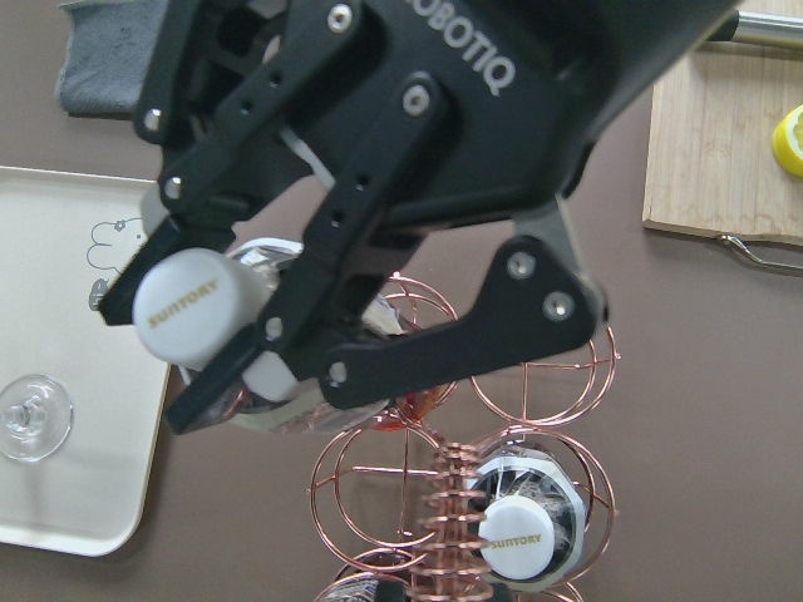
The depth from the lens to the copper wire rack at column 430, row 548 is 0.352 metres.
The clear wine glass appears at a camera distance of 0.475 metres.
